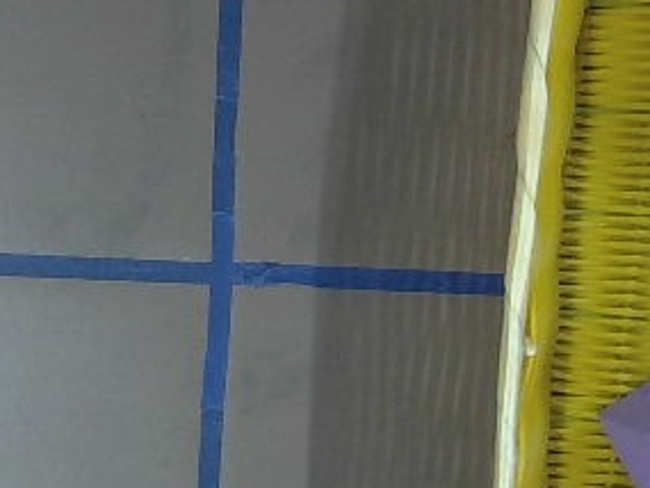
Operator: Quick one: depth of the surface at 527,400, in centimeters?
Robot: 42.7 cm
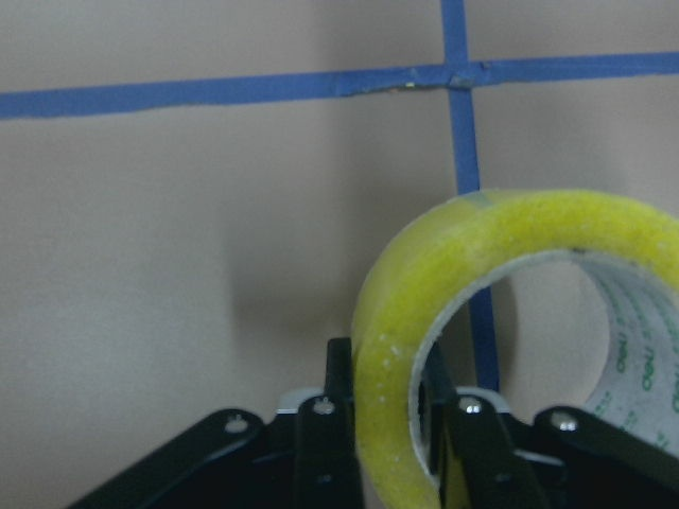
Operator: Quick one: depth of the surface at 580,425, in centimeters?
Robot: 10.4 cm
